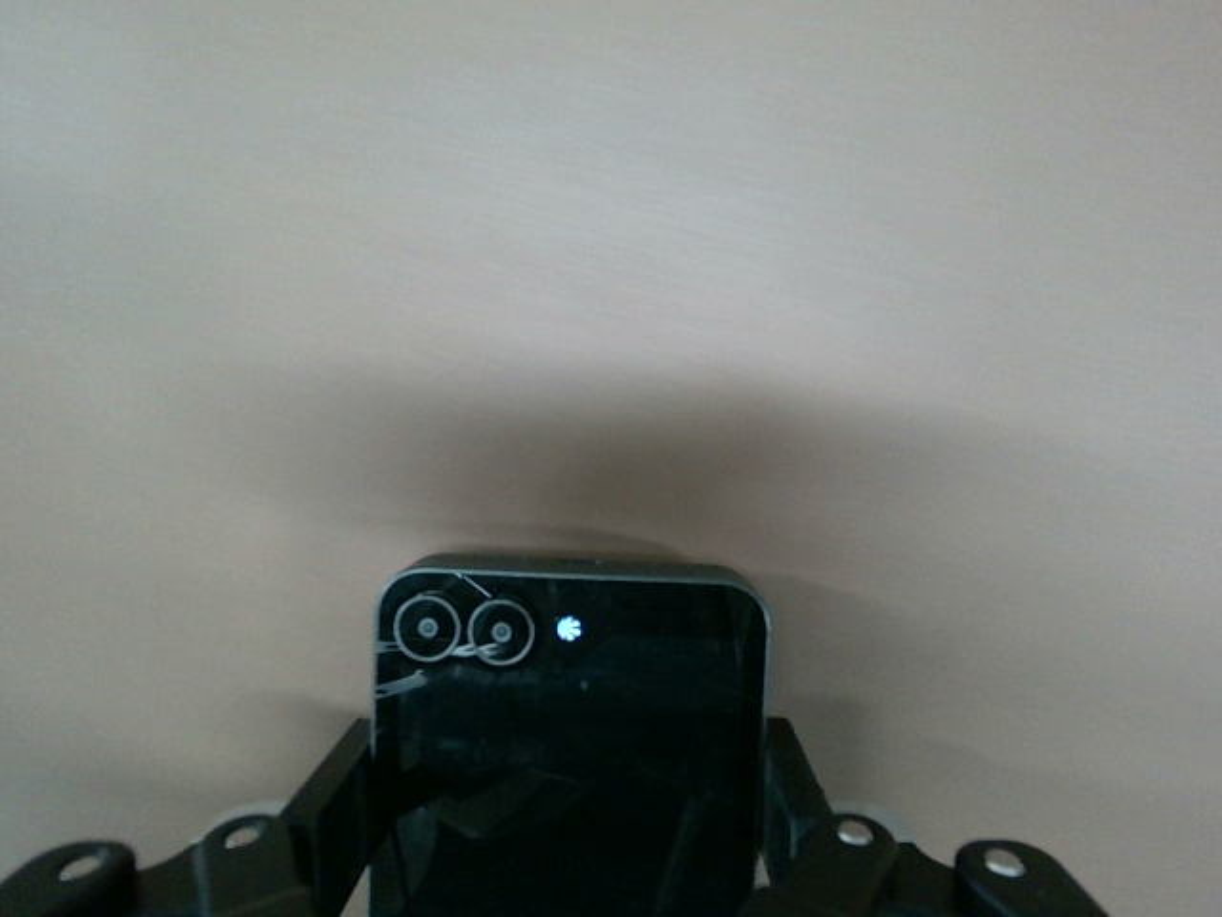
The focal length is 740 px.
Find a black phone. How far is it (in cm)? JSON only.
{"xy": [569, 705], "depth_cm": 13.1}
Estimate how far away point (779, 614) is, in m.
0.156
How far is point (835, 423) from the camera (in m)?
0.148
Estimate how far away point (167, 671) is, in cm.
16.8
